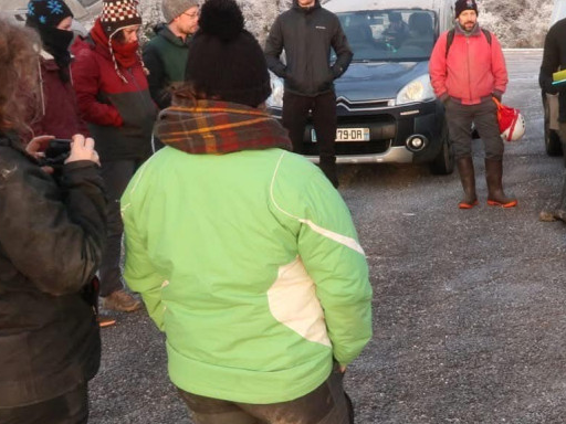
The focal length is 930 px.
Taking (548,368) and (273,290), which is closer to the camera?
(273,290)

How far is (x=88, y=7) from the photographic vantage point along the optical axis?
63.3 ft

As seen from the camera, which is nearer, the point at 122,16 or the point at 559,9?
the point at 122,16

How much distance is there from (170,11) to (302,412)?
193 inches

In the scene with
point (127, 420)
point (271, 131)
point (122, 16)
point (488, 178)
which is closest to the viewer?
point (271, 131)

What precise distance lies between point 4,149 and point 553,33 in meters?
5.12

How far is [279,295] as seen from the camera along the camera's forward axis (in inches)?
98.3

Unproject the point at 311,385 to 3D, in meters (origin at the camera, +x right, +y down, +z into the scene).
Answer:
(0.08, 0.47, 2.52)

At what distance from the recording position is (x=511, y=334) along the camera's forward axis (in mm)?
5351

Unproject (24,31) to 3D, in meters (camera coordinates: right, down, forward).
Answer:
(-0.64, -0.45, 2.56)

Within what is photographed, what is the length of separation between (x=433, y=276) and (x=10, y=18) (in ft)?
14.8

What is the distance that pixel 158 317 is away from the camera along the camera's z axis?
277cm

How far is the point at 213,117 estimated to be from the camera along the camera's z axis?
7.88 ft

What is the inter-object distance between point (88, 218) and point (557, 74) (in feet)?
15.9

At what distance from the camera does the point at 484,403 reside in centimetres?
448

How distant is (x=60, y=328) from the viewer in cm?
261

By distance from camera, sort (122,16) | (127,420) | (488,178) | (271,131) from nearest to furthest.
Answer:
(271,131) < (127,420) < (122,16) < (488,178)

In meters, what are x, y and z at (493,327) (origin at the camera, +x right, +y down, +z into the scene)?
(1.27, 0.70, 5.50)

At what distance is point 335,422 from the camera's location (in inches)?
102

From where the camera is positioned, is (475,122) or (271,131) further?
(475,122)

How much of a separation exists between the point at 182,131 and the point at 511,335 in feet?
11.3

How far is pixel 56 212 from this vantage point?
8.08ft

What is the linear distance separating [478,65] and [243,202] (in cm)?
625
